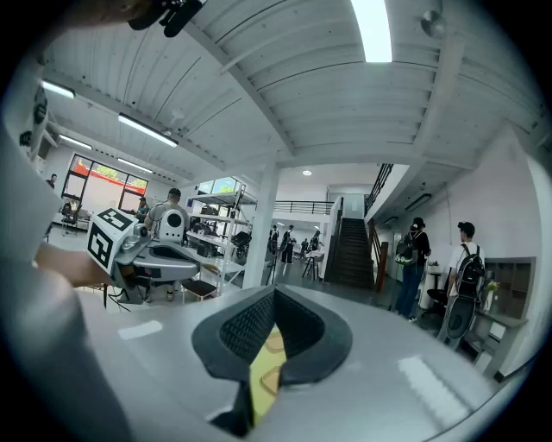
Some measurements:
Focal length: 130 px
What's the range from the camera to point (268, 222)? approximately 224cm
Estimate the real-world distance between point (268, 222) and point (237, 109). approximately 177cm
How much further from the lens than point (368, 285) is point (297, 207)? approximately 495cm
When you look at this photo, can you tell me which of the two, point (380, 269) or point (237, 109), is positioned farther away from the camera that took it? point (380, 269)
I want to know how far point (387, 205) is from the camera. approximately 295cm
